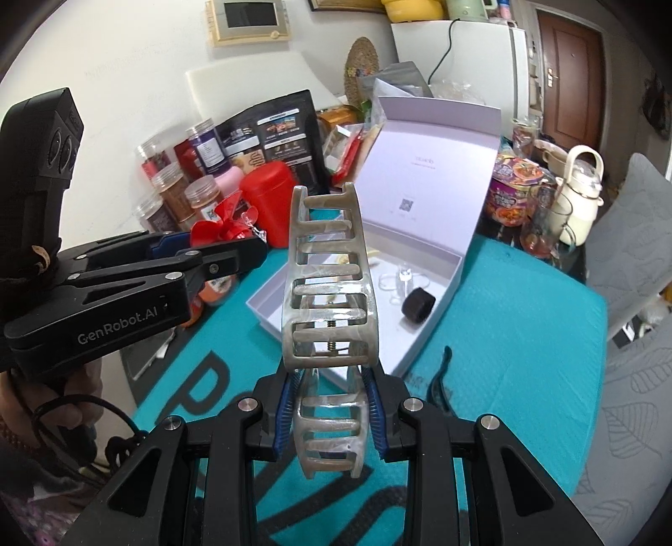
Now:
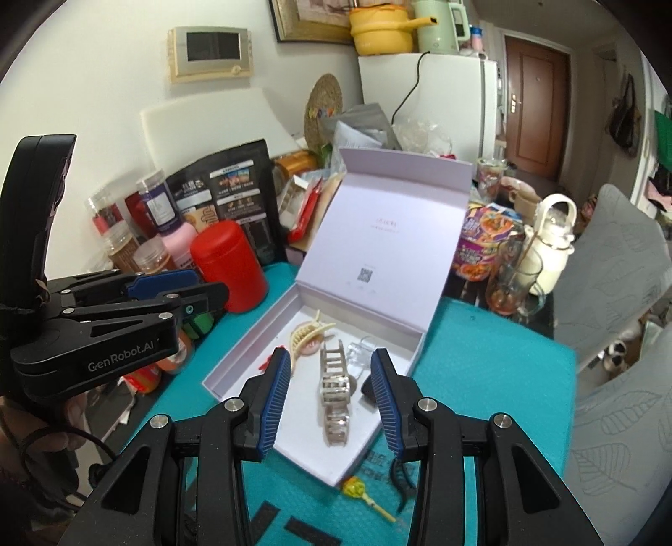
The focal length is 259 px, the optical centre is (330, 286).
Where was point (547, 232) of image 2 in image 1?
[575, 180]
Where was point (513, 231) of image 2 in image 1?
[544, 179]
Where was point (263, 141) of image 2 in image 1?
[307, 91]
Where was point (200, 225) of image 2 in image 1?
[247, 168]
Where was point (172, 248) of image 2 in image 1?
[222, 185]
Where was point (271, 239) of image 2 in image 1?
[316, 180]
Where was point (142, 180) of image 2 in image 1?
[192, 127]
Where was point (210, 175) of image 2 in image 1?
[258, 123]
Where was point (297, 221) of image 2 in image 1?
[341, 164]
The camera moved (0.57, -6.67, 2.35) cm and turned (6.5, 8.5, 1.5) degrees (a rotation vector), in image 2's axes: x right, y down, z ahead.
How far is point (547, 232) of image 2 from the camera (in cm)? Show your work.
In image 1: (575, 180)
Lens distortion: too large to triangulate
Depth ≈ 31.4 cm
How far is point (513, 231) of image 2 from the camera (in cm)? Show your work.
In image 1: (544, 179)
Lens distortion: too large to triangulate
Depth ≈ 37.2 cm
